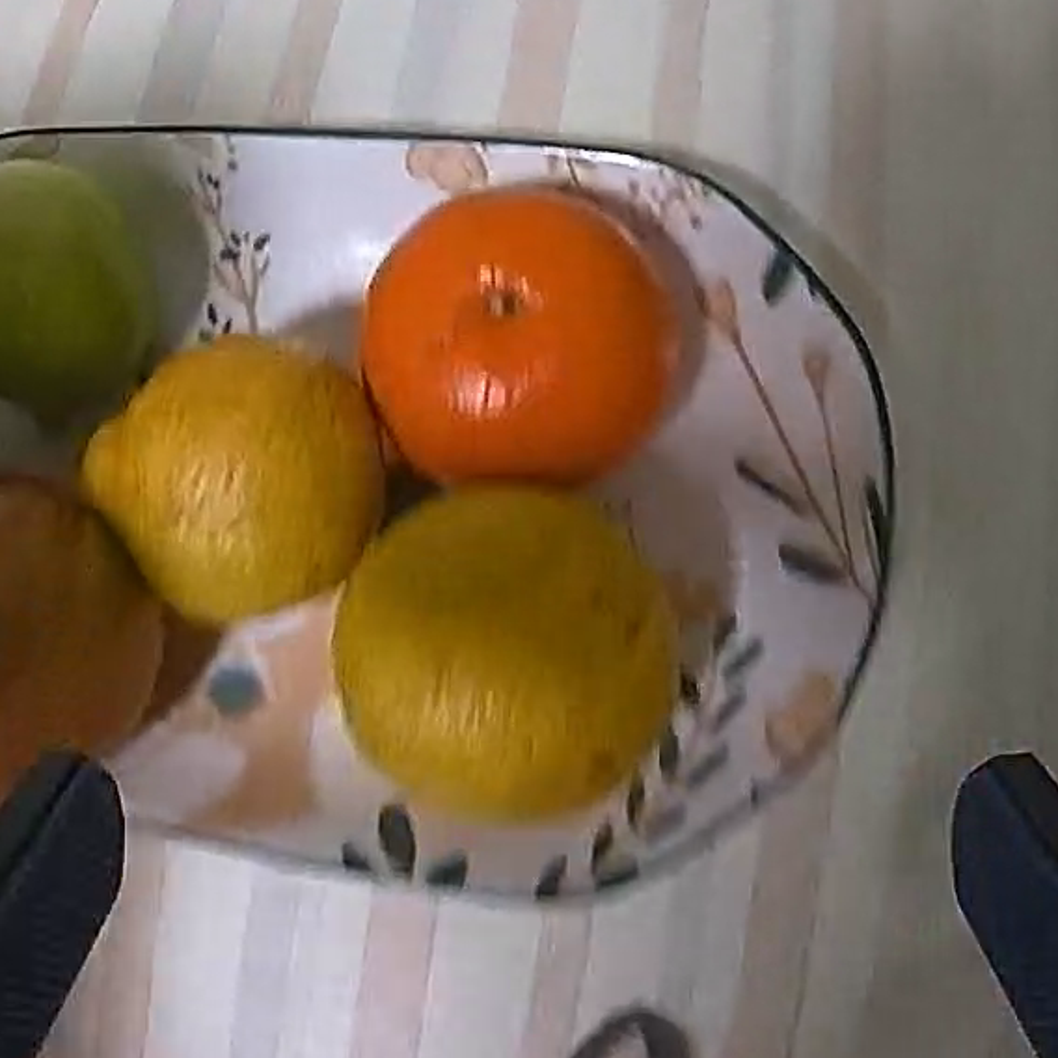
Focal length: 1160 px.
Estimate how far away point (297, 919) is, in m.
0.24
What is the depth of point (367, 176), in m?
0.26
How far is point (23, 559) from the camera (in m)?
0.20
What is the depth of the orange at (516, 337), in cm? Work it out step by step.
Actual size ~ 6.3 cm
Edges: (360, 337), (688, 337)
Apparent size = 688 - 360 = 328 px
Depth = focal length * actual size / apparent size = 1160 * 6.3 / 328 = 22.3 cm
